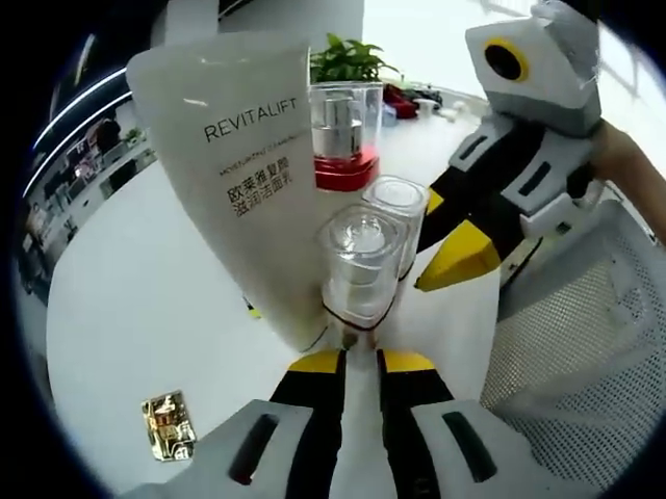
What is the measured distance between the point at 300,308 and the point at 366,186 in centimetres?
6.4

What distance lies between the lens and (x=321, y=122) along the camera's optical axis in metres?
0.08

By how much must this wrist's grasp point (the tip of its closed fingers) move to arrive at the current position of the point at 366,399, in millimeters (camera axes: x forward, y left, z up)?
(10, -11, -52)

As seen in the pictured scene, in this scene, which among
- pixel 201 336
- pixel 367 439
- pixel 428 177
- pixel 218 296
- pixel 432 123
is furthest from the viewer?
pixel 432 123

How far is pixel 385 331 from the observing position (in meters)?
0.17

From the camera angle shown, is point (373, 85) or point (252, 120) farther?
point (373, 85)

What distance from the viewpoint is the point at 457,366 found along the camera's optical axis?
149 millimetres

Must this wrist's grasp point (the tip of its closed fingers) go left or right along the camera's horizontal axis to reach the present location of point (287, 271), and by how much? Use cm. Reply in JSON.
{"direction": "left", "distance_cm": 2.3}

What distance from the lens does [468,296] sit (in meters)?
0.20

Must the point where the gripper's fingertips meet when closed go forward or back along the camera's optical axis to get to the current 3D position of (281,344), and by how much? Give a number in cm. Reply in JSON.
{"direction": "forward", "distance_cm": 3.8}

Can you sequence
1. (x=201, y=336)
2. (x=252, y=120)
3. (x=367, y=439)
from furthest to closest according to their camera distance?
(x=201, y=336) > (x=367, y=439) > (x=252, y=120)

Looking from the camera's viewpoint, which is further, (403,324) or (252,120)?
(403,324)

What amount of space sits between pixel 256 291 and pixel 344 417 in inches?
4.52

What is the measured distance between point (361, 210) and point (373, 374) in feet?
0.41

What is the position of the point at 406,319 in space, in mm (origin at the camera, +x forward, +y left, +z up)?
(180, -44, -54)

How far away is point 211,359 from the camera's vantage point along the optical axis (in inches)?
5.71

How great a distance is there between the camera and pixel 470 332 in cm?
16.9

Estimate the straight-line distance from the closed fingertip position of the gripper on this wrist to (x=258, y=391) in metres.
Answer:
0.09

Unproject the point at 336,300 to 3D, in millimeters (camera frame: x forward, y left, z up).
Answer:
(84, 7, -17)

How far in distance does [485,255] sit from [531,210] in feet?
0.10

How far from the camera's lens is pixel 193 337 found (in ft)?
0.51

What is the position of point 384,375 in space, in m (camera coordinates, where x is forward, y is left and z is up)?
(0.081, -0.012, -0.049)

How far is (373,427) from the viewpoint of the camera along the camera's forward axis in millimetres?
120

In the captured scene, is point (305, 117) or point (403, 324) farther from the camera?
point (403, 324)

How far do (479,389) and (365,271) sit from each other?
15.3 cm

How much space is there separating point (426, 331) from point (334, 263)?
13.3 cm

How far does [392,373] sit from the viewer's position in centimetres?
8.0
